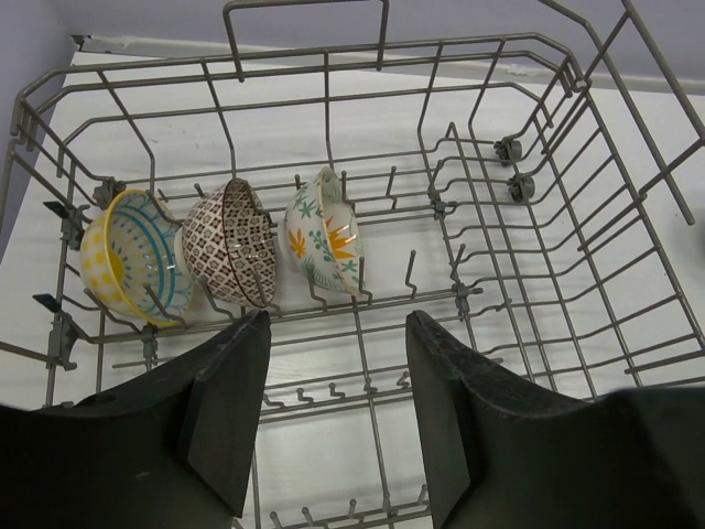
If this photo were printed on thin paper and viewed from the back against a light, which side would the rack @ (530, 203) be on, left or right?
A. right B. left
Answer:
B.
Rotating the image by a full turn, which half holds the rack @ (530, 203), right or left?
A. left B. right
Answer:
B.
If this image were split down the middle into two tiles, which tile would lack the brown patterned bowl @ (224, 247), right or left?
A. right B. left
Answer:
A.
